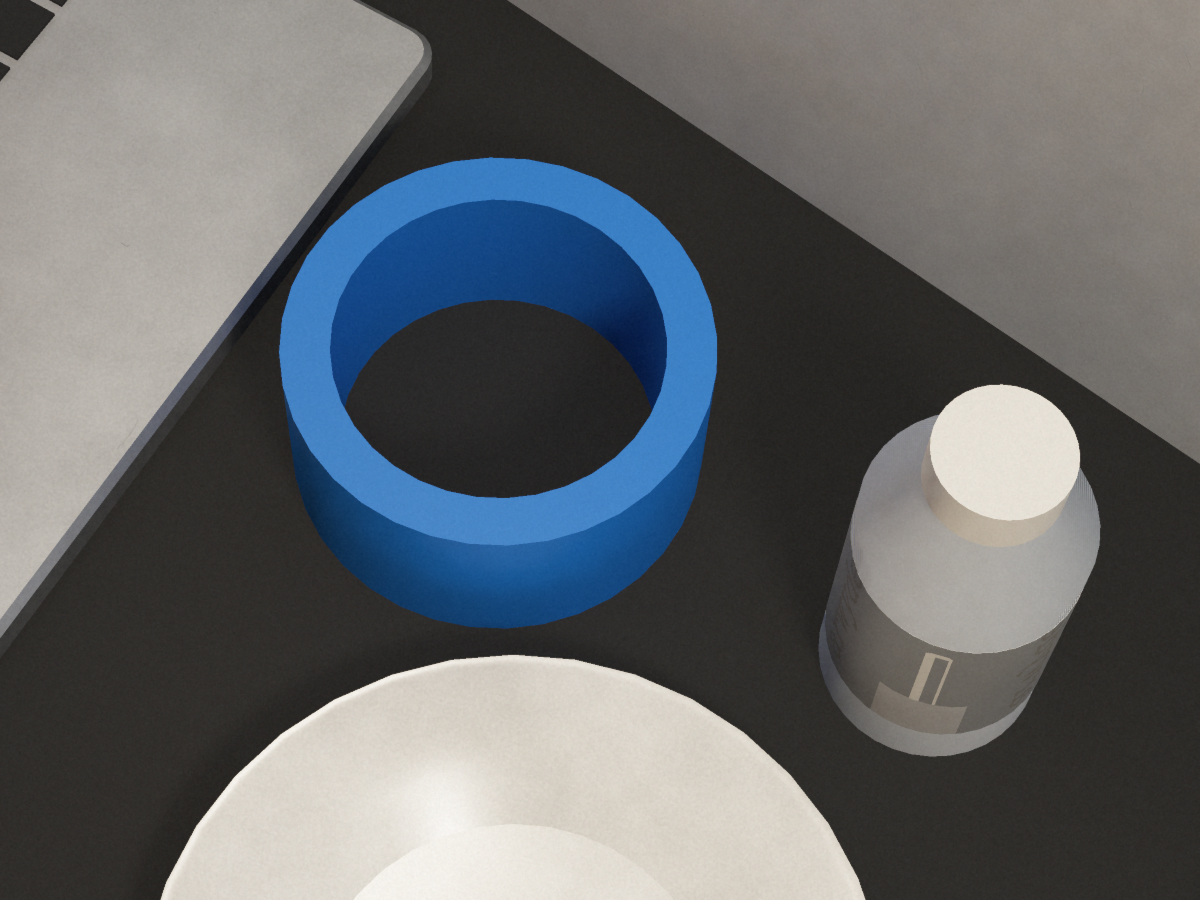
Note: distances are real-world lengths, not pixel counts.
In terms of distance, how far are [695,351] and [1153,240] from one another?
0.105 m

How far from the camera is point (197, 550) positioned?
664 millimetres

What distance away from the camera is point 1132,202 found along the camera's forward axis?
620mm

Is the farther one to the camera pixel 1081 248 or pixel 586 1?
pixel 586 1

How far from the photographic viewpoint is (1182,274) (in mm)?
628

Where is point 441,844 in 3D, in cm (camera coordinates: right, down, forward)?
(-3.5, 8.8, 63.1)

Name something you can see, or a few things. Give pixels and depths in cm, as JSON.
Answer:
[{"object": "bottle", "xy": [959, 572], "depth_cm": 57.3}]

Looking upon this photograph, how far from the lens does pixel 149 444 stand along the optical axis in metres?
0.666

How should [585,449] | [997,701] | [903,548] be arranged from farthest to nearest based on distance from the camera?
[585,449], [997,701], [903,548]

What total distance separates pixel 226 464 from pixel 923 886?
191 millimetres

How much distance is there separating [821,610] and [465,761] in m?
0.093

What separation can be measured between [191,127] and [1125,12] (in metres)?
0.244

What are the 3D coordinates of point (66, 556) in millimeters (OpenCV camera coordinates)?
(-124, 25, 654)

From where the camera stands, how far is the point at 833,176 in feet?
2.277

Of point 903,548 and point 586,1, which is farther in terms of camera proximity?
point 586,1

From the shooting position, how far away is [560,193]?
65.4cm

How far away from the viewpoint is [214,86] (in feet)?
2.314

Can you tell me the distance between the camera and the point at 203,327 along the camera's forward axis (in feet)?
2.217
